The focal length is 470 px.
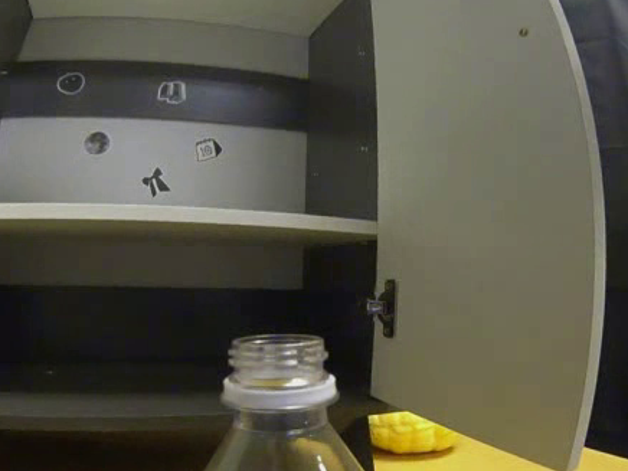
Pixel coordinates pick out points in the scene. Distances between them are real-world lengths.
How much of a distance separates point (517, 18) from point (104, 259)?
1.893 ft

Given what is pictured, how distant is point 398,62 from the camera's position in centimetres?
46.4

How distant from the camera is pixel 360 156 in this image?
55.4 centimetres

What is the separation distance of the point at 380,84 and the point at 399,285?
0.848ft

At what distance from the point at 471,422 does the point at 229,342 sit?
41.1 cm

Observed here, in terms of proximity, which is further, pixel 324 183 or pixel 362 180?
pixel 324 183

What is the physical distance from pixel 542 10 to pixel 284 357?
1.098 feet

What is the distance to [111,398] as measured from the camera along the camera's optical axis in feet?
1.292

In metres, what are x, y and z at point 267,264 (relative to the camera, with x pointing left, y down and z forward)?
(0.069, 0.048, 0.680)

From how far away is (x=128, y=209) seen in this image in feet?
1.237

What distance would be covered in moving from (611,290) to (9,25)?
147.2 cm

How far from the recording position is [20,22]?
21.35 inches

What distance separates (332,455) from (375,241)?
15.23 inches

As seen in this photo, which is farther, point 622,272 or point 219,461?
point 622,272

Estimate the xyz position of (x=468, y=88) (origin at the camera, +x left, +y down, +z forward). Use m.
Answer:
(-0.130, -0.145, 0.358)

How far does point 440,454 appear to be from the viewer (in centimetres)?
54.0

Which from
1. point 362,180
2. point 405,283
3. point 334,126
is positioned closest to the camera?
point 405,283

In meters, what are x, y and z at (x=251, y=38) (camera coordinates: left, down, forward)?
(0.102, -0.401, 0.744)

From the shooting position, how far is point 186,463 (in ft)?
1.636

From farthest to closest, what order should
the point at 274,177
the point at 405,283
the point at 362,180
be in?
the point at 274,177, the point at 362,180, the point at 405,283

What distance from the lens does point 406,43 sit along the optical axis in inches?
17.64

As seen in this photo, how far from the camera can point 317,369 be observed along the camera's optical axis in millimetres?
114

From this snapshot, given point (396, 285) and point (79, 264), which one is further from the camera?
point (79, 264)
